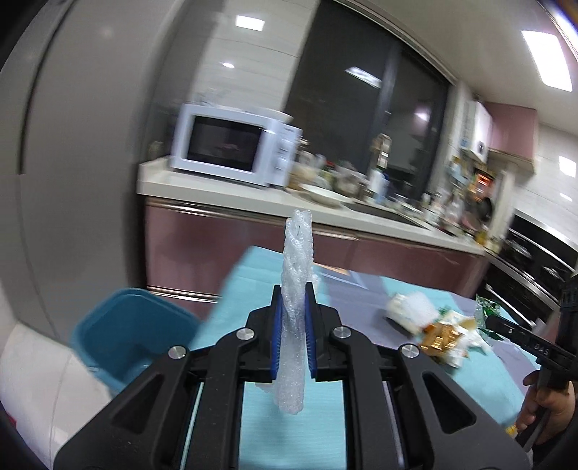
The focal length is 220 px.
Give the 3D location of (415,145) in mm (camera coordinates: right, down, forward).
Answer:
(1067, -761, 1604)

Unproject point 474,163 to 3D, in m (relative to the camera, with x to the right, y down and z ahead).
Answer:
(1.930, -0.740, 1.665)

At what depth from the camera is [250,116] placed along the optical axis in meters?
0.679

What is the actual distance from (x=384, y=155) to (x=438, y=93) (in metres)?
1.354

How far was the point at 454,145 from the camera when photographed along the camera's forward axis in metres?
1.528

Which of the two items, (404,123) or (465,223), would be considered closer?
(404,123)

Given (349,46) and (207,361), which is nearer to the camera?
(207,361)

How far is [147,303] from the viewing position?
1.086 feet

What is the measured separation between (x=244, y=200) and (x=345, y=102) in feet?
3.632

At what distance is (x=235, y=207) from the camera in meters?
0.630

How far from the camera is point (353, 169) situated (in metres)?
1.312

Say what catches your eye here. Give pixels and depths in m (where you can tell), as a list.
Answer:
- blue bin (119, 333): 0.301 m
- white foam net (298, 246)
- microwave (235, 148): 0.726 m

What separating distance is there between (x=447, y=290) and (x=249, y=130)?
1.622 meters

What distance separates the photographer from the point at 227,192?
62.4cm

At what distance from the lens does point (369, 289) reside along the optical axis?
478mm

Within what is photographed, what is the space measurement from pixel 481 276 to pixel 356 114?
163.4cm

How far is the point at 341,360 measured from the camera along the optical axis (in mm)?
66
